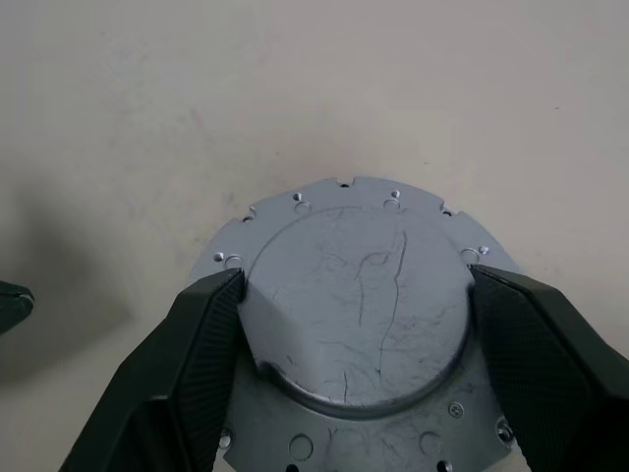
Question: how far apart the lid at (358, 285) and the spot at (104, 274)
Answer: 10.8 cm

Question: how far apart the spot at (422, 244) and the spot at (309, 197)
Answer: 3.5 cm

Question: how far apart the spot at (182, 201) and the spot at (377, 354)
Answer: 11.8 cm

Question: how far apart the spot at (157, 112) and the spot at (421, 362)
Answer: 18.6 cm

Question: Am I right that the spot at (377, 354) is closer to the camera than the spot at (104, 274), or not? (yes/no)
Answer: Yes

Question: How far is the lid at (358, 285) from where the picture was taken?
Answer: 9.4 cm

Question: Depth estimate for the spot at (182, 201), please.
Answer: 17.0 cm

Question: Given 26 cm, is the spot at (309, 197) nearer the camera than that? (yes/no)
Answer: Yes

